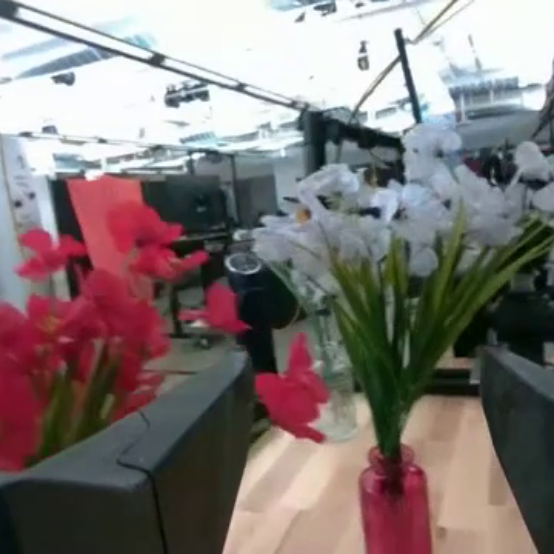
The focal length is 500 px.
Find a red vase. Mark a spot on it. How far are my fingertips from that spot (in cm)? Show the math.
Where the fingertips would meet: pixel (370, 368), depth ≈ 11.0 cm
Red vase: pixel (393, 477), depth ≈ 36.5 cm
Ahead = object depth − fingertip depth = 36.5 − 11.0 = 25.5 cm
Right of the fingertips ≈ 4.0 cm
Down from the fingertips ≈ 12.5 cm
Distance = √(ahead² + right² + down²) = √(25.5² + 4.0² + 12.5²) = 28.7 cm
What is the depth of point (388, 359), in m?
0.337
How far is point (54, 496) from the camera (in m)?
0.040
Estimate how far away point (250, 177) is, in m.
4.806
